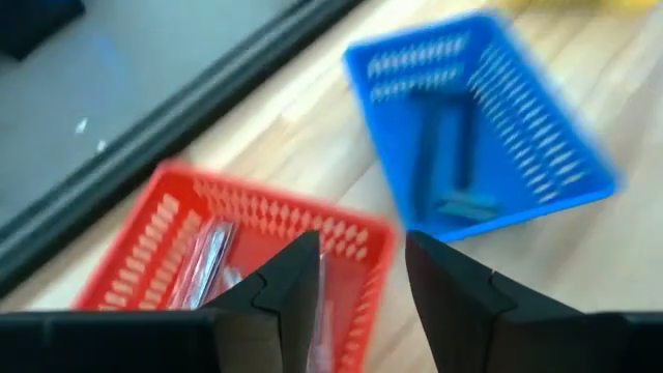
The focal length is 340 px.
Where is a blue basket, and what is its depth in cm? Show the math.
Pixel: (542, 172)
Opposite edges: (377, 152), (554, 99)
Apparent span = sqrt((554 - 377)**2 + (152 - 99)**2) = 185 px
Physical span ~ 11.3 cm
Distance from the camera = focal length * physical span / apparent span = 340 * 11.3 / 185 = 20.8 cm
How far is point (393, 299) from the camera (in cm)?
21.4
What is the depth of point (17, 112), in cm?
152.1
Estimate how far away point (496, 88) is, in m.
0.246
